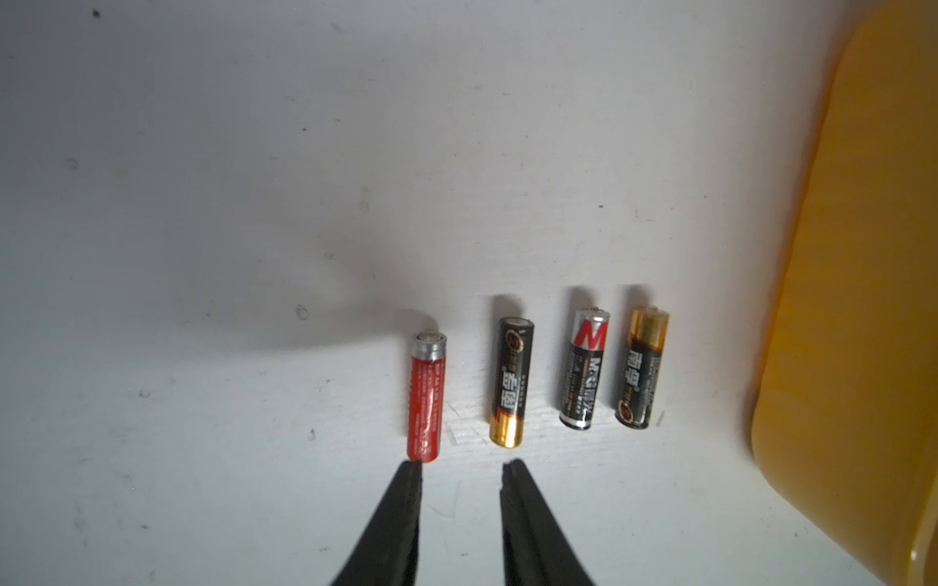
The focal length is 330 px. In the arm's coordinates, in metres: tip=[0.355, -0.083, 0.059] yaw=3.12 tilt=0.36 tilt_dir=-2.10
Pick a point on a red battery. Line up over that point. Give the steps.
Red battery: at (428, 345)
Going straight down, the gripper lands at: (448, 405)
Error right in the image ≈ -0.008 m
Error up in the image ≈ 0.026 m
Image right, in the arm's axes = (cos(yaw), sin(yaw)) = (cos(3.12), sin(3.12)) = (-1.000, 0.022)
Image up, in the arm's axes = (-sin(yaw), cos(yaw)) = (-0.022, -1.000)
Move = error right × image right + error up × image up = -0.008 × (-1.000, 0.022) + 0.026 × (-0.022, -1.000) = (0.007, -0.026) m
New position = tip + move = (0.355, -0.083) + (0.007, -0.026) = (0.362, -0.109) m
Distance to move = √(0.007² + (-0.026)²) = 0.027 m
Lined up already (within 0.02 m)? 0.027 ≥ 0.02, so no
